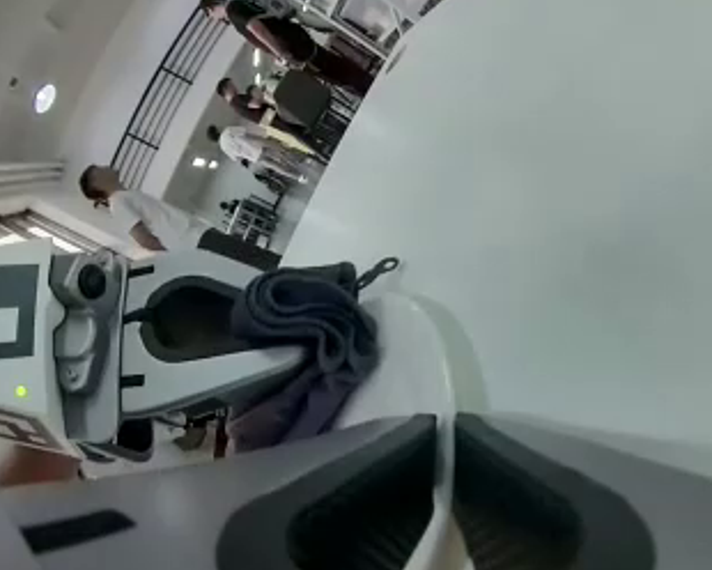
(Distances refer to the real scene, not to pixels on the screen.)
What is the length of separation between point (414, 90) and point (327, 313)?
11.51 inches

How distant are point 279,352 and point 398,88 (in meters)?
0.38

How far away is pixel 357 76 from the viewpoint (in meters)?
2.87

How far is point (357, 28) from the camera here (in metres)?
1.93

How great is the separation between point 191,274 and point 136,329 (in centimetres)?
4.3

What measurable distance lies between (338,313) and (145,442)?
145mm

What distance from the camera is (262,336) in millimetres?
182

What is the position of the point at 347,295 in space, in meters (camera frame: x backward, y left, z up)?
(-0.195, 0.005, -0.006)

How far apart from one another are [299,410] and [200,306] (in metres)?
0.09

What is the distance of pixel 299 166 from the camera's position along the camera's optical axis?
5012 millimetres

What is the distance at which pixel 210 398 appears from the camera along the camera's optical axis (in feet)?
0.60

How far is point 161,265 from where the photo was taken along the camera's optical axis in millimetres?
204

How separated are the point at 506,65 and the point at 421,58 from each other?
22.2 cm

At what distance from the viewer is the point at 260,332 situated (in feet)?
0.59

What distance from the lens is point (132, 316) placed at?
7.56 inches

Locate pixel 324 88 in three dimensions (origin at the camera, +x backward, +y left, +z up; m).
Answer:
(-2.804, 0.336, 1.710)

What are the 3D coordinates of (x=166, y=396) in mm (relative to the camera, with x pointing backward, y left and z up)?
(-171, 97, -57)

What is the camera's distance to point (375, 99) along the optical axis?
498mm
